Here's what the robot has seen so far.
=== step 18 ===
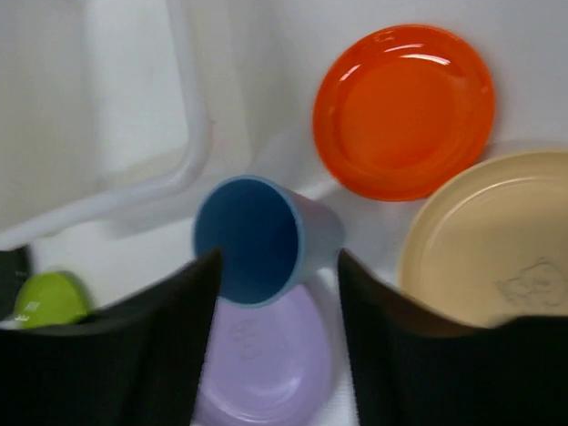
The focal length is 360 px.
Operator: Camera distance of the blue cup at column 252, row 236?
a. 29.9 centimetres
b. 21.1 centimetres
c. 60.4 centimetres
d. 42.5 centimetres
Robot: a. 29.9 centimetres
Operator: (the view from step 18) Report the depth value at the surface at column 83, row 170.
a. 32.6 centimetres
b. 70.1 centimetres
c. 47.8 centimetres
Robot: c. 47.8 centimetres
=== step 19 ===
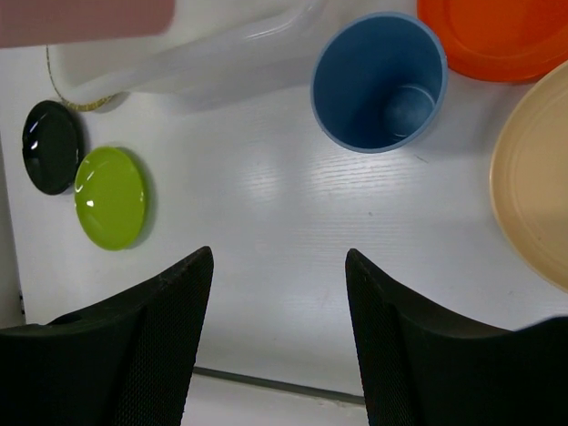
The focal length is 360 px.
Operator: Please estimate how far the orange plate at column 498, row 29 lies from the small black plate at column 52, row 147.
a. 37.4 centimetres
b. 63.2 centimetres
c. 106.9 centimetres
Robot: b. 63.2 centimetres
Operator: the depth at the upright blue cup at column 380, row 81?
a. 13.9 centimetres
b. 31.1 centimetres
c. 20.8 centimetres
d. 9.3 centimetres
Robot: b. 31.1 centimetres
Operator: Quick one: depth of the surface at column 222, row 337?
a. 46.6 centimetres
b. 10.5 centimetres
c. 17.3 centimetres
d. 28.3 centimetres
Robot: a. 46.6 centimetres
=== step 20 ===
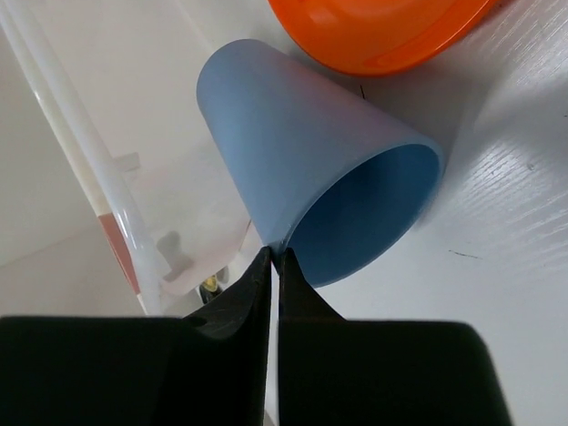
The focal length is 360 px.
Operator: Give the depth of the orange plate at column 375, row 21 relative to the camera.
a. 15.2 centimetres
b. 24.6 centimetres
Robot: a. 15.2 centimetres
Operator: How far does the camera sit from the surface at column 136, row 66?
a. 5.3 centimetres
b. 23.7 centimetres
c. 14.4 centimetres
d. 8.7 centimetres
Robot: b. 23.7 centimetres
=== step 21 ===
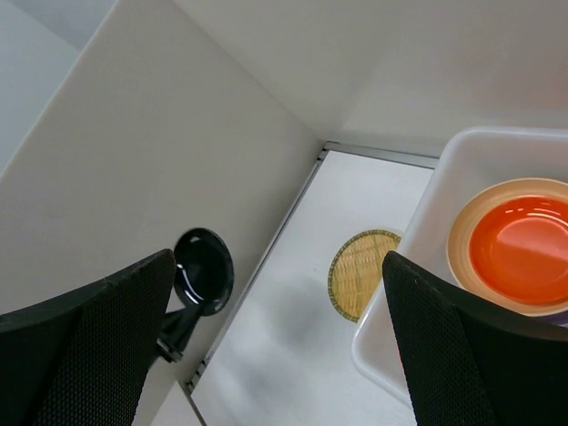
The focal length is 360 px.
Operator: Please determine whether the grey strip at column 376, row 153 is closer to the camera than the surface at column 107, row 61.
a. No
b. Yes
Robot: a. No
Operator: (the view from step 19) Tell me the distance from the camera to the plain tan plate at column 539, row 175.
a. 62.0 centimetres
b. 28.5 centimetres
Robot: b. 28.5 centimetres
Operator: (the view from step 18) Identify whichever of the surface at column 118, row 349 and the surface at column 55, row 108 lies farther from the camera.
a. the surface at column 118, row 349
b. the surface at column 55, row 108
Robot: b. the surface at column 55, row 108
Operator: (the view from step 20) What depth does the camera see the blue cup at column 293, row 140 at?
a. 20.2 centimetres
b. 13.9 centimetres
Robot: b. 13.9 centimetres
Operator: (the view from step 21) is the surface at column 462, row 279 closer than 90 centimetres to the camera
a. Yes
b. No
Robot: a. Yes
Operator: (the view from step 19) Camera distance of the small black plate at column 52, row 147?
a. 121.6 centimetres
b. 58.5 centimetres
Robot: b. 58.5 centimetres
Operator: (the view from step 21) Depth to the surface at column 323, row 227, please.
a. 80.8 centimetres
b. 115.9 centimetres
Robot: a. 80.8 centimetres
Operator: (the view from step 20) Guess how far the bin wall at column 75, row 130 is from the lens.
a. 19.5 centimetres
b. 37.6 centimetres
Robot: a. 19.5 centimetres
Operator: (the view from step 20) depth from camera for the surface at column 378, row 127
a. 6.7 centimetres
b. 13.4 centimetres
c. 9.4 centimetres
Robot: b. 13.4 centimetres
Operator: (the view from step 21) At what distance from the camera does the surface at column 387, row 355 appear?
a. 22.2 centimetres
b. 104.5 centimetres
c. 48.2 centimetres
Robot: c. 48.2 centimetres
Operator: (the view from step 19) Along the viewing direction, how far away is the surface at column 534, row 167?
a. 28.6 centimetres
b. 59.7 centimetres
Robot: a. 28.6 centimetres
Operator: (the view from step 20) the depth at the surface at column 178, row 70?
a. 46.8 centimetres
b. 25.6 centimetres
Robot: b. 25.6 centimetres
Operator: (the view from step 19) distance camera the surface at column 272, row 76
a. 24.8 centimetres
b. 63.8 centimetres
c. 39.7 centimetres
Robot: c. 39.7 centimetres
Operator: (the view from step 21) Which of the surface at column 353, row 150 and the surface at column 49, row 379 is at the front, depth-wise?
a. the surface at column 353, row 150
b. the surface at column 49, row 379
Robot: b. the surface at column 49, row 379
